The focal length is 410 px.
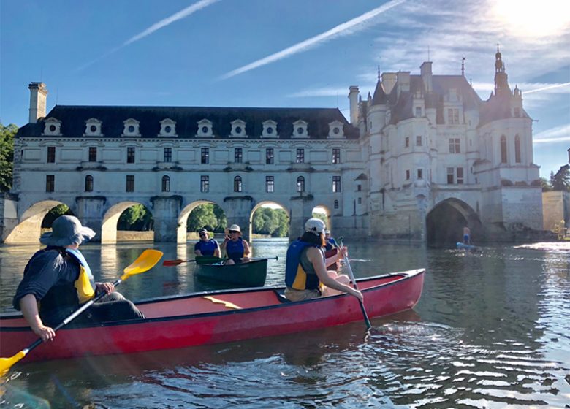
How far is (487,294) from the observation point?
9531 millimetres

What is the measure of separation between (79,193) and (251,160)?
57.8ft

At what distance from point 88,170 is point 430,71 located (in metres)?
35.0

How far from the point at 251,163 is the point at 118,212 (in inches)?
591

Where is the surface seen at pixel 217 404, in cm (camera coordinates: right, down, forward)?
(-65, 192, 394)

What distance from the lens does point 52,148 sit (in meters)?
41.7

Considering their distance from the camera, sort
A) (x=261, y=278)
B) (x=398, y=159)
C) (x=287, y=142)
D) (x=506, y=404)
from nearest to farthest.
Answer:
1. (x=506, y=404)
2. (x=261, y=278)
3. (x=398, y=159)
4. (x=287, y=142)

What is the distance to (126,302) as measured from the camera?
5254 mm

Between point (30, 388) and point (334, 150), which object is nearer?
point (30, 388)

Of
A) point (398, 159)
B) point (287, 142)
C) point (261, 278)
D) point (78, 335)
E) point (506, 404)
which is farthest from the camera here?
point (287, 142)

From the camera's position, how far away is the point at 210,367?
16.5 ft

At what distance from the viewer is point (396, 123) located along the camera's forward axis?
37.5 metres

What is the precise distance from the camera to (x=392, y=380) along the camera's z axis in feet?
14.7

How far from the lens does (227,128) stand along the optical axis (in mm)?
44188

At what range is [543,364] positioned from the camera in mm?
4852

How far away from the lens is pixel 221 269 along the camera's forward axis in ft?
36.8

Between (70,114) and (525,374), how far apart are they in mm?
47855

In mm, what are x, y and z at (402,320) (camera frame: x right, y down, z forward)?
(2045, 2020, 7184)

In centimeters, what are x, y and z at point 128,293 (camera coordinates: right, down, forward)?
(-392, 225, 1036)

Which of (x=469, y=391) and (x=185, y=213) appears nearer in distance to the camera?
(x=469, y=391)

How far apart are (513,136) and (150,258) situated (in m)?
35.8

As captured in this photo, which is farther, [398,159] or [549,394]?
[398,159]

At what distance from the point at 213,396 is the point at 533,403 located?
120 inches
